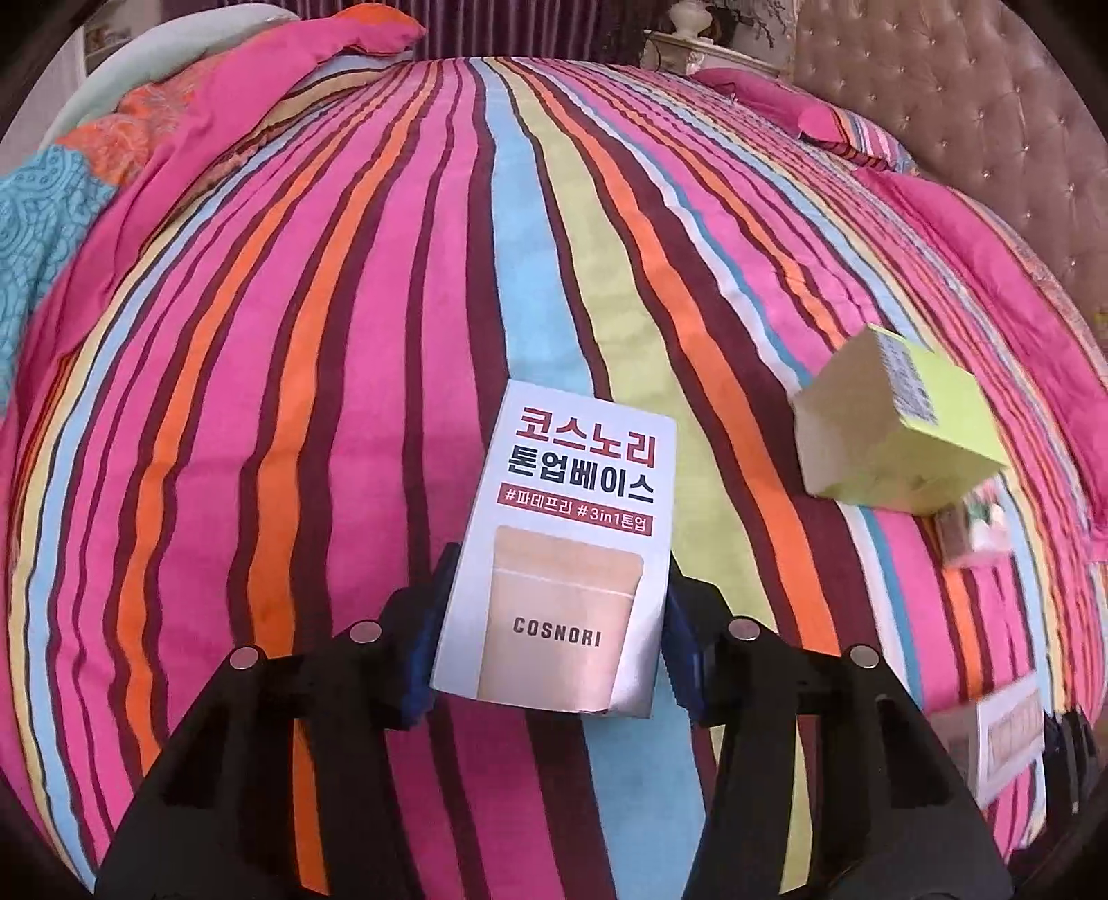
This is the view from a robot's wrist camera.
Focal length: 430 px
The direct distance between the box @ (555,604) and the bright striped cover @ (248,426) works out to 13.6cm.
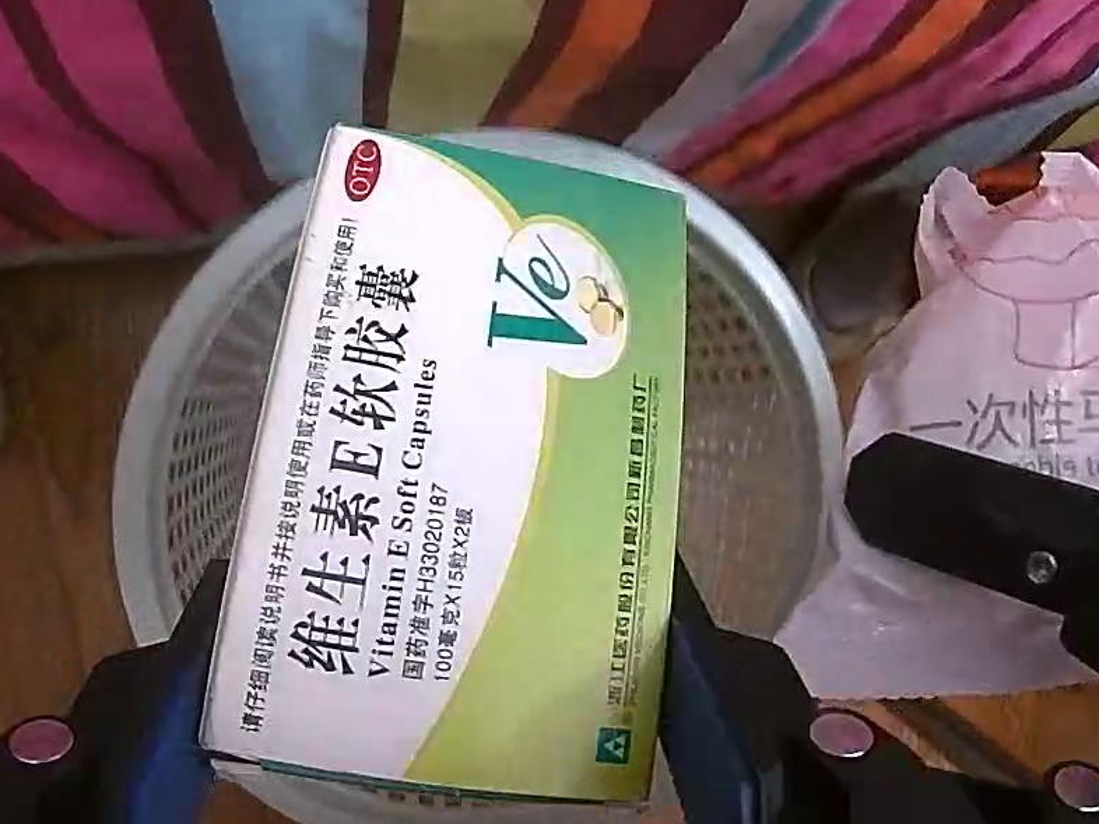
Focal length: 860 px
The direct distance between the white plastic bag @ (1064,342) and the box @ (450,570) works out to 10.1cm.
